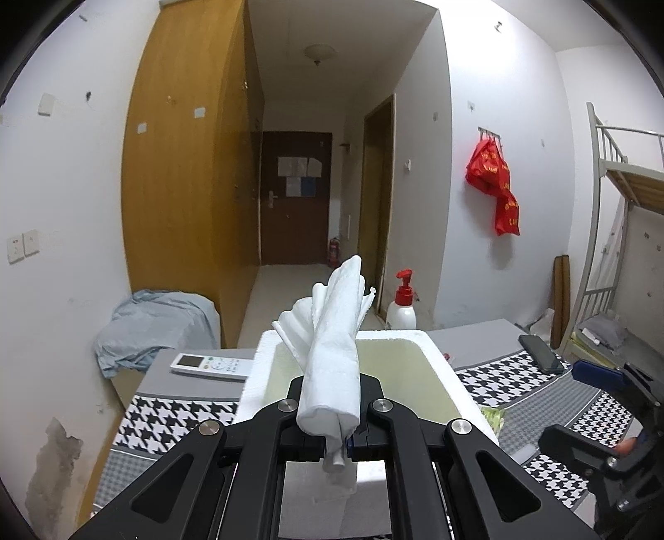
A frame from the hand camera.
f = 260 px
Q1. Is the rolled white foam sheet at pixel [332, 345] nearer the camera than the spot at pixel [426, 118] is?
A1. yes

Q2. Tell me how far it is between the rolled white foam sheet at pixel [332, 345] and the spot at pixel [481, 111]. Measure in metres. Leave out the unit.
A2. 1.76

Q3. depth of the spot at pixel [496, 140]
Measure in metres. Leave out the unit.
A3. 1.17

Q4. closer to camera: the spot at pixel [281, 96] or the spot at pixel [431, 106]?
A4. spot at pixel [431, 106]

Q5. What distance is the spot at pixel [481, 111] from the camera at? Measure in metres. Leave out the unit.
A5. 1.09

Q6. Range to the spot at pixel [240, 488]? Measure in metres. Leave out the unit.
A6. 0.04

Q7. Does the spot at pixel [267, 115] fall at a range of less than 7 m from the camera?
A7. yes

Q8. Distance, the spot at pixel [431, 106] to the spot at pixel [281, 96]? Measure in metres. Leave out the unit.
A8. 2.66

